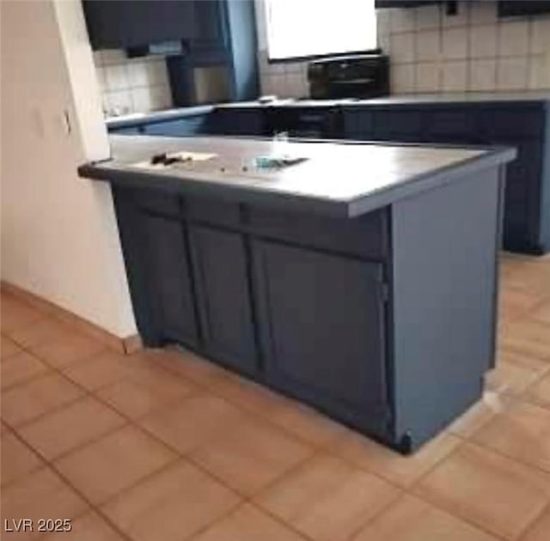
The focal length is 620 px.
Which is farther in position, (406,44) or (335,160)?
(406,44)

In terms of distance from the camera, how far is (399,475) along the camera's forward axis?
181 cm

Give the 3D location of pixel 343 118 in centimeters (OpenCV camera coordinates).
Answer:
(44, -98, 396)

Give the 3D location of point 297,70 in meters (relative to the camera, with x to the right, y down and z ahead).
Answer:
(0.18, -1.58, 4.89)

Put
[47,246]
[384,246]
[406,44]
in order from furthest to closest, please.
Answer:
[406,44] > [47,246] > [384,246]

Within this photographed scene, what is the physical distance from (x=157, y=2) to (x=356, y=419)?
195 centimetres

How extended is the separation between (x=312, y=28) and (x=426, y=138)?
175 cm

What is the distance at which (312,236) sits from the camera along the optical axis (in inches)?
71.1

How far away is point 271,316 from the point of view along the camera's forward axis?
2072mm

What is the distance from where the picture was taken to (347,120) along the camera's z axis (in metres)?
3.94

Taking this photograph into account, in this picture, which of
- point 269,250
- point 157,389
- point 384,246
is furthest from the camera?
point 157,389

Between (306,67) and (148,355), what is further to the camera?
(306,67)

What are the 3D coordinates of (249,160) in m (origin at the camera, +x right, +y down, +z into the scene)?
(-0.09, -0.40, 2.21)

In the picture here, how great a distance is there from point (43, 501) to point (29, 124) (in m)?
1.67

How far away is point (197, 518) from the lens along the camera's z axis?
1724 millimetres

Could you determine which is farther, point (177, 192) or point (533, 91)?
point (533, 91)

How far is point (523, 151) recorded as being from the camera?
324 cm

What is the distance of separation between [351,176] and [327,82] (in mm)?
2791

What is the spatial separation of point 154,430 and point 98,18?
1.55 meters

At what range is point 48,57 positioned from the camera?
2.40 metres

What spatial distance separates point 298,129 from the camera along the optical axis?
4305 millimetres

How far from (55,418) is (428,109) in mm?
2551

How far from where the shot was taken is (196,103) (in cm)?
516
